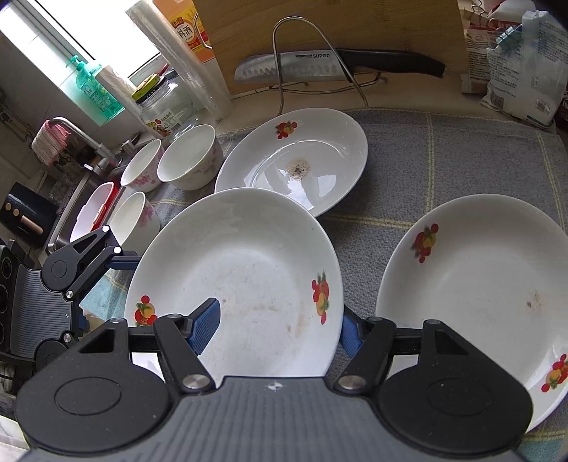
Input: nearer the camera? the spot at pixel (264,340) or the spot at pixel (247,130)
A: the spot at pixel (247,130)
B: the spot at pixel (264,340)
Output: B
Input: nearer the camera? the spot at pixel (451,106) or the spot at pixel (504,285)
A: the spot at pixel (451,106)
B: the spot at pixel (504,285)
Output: B
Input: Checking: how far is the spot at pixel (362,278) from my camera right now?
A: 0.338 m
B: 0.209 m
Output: B
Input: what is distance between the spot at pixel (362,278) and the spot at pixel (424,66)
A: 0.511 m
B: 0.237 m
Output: B
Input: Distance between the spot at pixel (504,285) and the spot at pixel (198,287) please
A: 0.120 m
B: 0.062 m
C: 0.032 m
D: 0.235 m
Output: D
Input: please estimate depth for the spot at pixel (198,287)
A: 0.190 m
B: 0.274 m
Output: A
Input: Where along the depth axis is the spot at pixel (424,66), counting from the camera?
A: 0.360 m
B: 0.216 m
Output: B
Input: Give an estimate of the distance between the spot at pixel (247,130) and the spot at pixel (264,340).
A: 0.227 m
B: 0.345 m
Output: B
